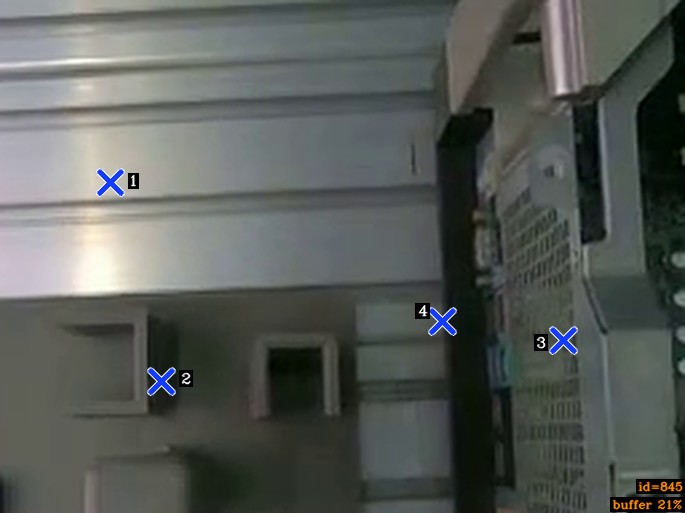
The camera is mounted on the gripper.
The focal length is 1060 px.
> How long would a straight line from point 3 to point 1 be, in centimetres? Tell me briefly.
About 21.3 centimetres, straight-line.
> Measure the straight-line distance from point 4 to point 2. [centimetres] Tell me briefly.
Around 11.5 centimetres.
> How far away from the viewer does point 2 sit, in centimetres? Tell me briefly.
40.6 centimetres or so.
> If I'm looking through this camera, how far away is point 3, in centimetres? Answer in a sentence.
It's 30.2 centimetres away.
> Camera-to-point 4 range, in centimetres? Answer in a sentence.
Point 4 sits about 43.2 centimetres away.
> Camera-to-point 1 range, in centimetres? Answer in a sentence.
The camera is 43.5 centimetres from point 1.
